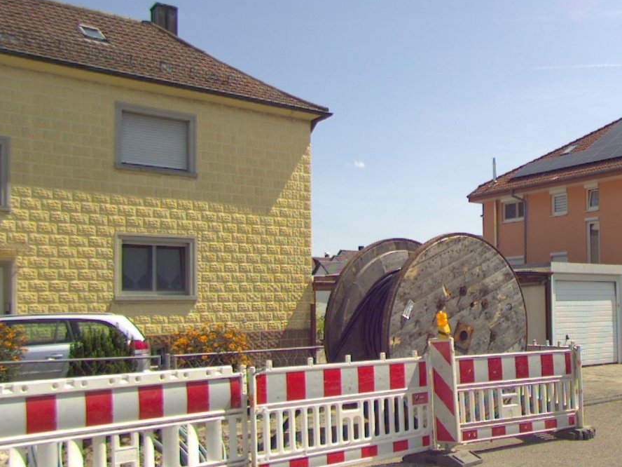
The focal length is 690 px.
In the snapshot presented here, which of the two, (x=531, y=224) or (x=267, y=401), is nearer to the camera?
(x=267, y=401)

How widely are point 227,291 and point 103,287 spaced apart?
115 inches

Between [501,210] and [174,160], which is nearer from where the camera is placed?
[174,160]

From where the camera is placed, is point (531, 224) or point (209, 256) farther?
point (531, 224)

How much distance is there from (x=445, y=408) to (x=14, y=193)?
11.6m

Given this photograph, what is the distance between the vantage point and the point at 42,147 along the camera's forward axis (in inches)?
621

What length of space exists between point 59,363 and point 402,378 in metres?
6.00

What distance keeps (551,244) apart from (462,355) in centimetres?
2532

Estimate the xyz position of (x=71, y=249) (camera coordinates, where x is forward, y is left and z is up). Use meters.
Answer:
(15.91, 5.12, -0.38)

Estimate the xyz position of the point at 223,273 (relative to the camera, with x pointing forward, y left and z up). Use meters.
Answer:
(17.60, 2.13, -0.96)

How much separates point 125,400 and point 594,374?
445 inches

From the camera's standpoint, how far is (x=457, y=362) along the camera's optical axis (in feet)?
24.8

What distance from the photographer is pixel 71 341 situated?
9.58 metres

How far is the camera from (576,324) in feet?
53.4

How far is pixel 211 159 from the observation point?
1772 cm

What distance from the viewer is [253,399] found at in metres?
6.23

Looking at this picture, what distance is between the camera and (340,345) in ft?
29.1

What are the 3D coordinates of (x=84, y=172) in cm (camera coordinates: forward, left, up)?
(1617, 489, 126)

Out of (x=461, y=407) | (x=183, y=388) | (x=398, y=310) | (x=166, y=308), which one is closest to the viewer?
(x=183, y=388)

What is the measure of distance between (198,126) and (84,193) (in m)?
3.18

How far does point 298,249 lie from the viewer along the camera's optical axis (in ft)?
61.6

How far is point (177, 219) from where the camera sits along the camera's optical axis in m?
17.1

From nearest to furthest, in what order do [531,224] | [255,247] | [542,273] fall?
[542,273] → [255,247] → [531,224]
